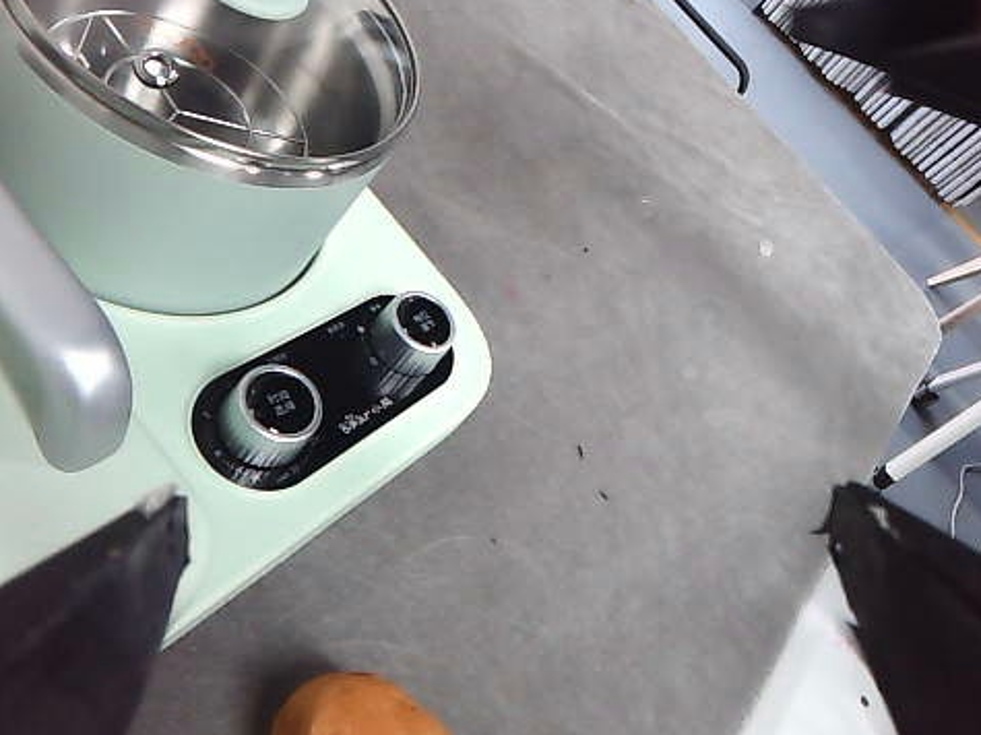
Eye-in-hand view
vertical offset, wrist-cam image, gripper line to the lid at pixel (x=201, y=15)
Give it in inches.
1.8 inches up
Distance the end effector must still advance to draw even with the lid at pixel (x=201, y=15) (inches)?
9.9 inches
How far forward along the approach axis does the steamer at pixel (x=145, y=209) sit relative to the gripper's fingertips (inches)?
7.8 inches
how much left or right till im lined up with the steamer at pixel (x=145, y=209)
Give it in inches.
4.8 inches left
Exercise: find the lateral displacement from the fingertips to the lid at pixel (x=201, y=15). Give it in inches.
4.5 inches left
